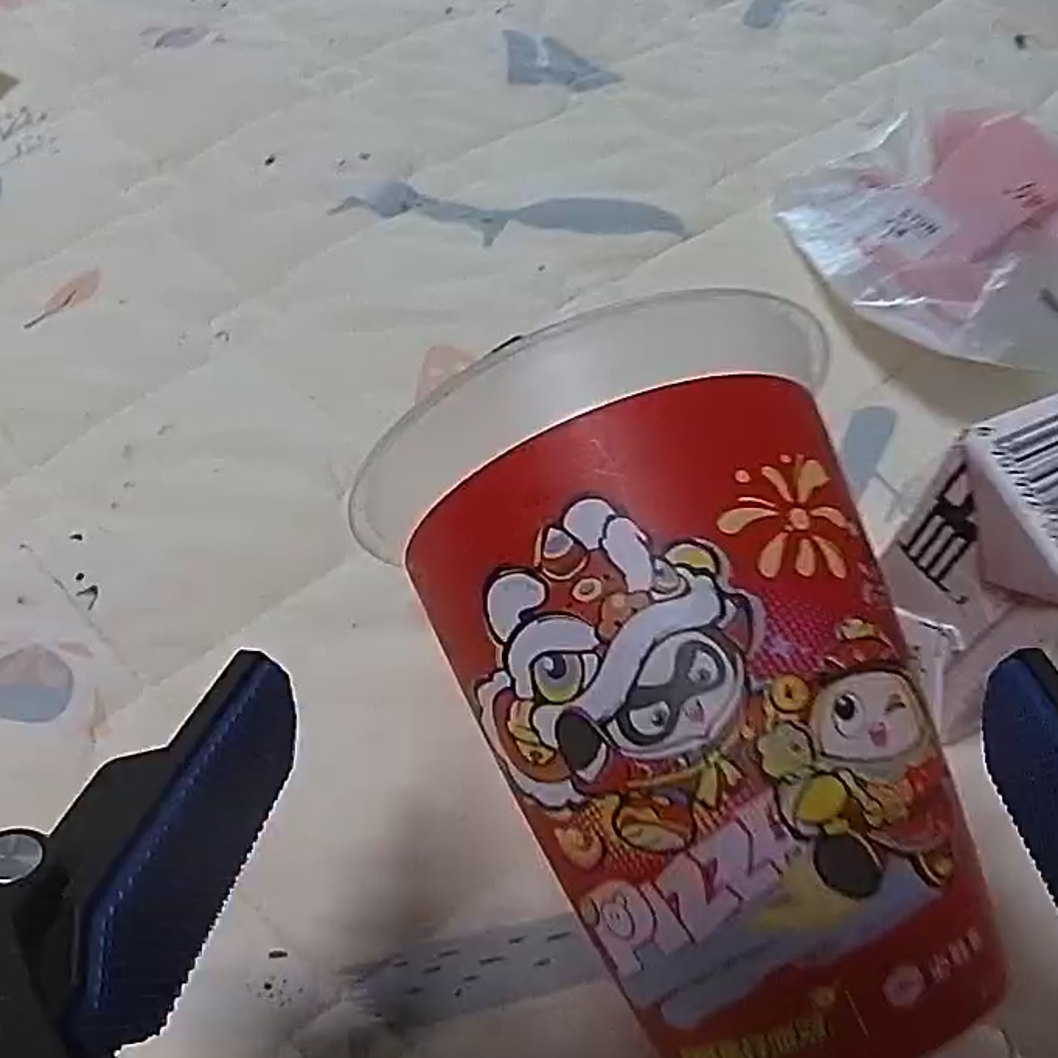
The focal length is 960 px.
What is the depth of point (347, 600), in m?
0.194
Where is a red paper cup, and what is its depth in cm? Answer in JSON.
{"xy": [619, 513], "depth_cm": 12.9}
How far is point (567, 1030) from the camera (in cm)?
14.3
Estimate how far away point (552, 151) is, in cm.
30.2
